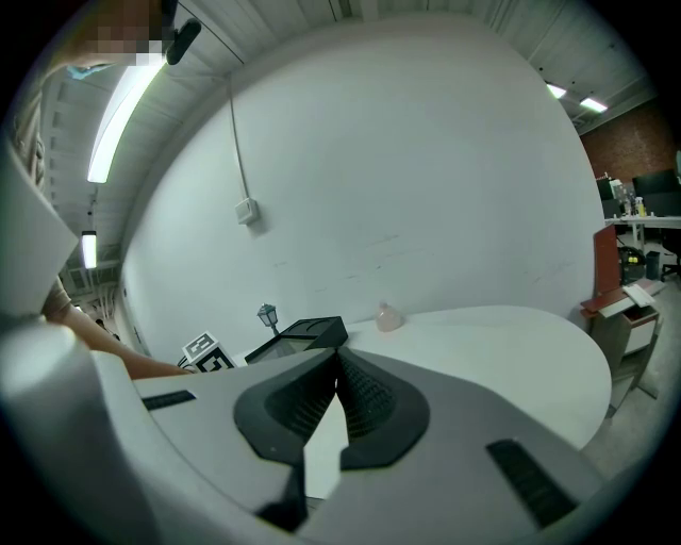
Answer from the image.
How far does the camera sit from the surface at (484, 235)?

46.3cm

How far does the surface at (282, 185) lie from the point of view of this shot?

58.7cm

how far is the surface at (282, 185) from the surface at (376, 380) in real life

70.6cm

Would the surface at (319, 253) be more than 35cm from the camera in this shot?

Yes

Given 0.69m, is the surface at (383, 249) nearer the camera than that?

Yes

